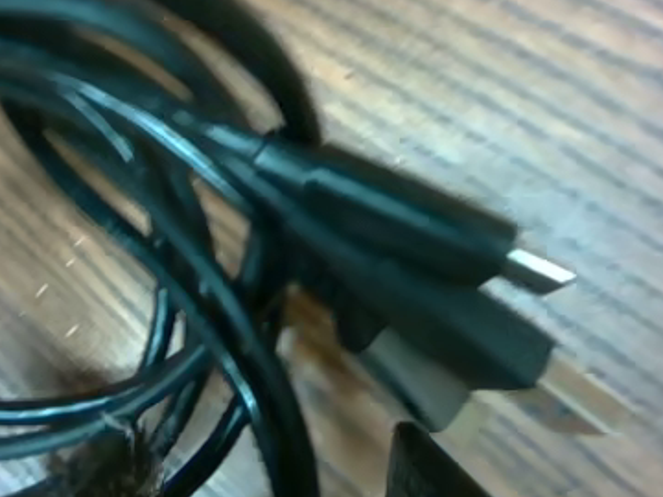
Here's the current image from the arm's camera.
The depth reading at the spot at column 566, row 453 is 133 millimetres.
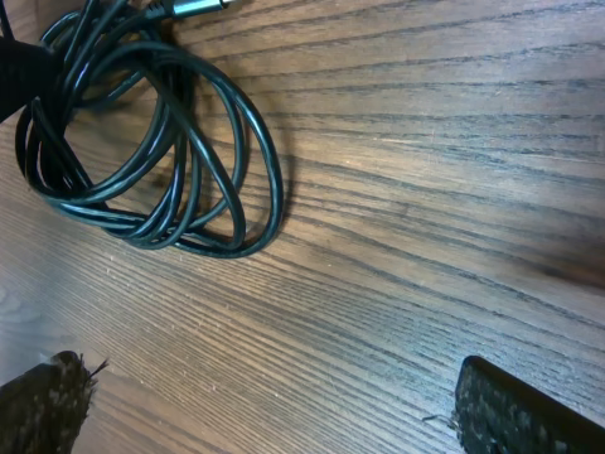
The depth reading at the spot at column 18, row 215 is 302 millimetres.
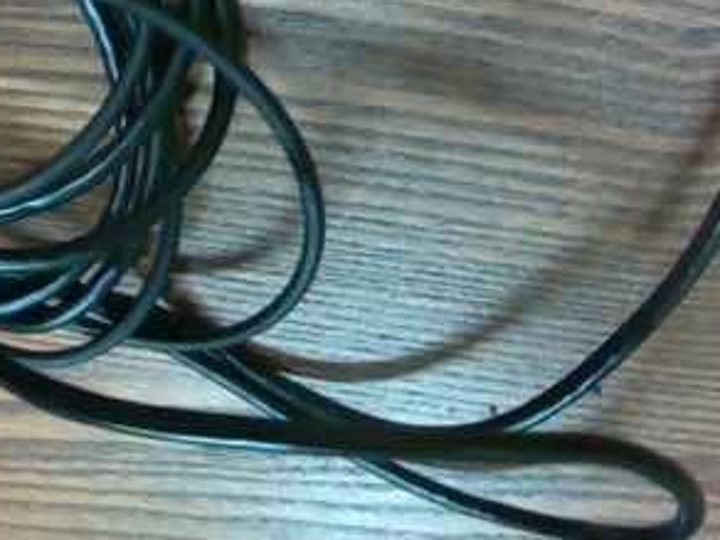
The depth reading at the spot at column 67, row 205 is 173 millimetres.
